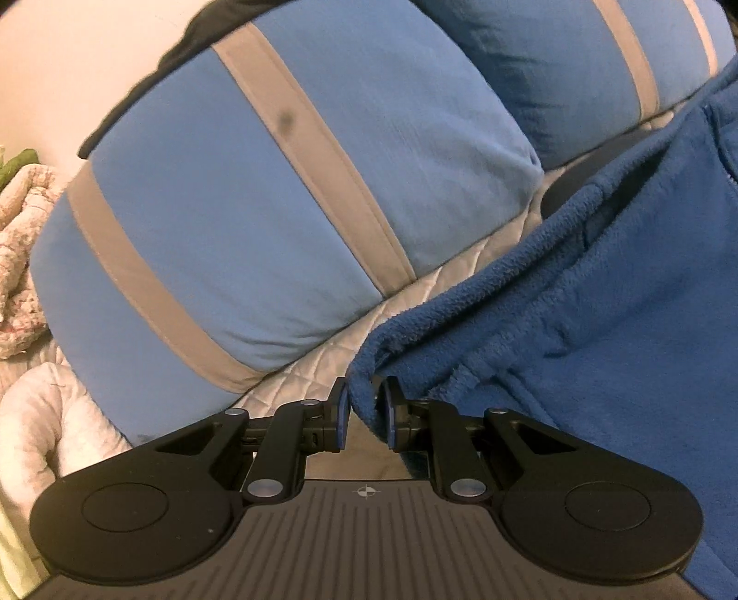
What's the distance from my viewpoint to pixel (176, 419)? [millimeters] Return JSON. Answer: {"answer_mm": 315}
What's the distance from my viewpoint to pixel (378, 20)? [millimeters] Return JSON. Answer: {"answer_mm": 218}
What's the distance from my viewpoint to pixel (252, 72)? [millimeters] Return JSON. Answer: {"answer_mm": 218}
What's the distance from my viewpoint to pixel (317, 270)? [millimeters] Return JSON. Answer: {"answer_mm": 283}
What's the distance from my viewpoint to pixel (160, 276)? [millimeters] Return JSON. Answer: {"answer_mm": 255}
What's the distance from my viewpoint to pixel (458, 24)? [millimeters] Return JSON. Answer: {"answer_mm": 229}
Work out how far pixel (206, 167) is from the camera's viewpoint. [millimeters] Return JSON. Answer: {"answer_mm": 235}
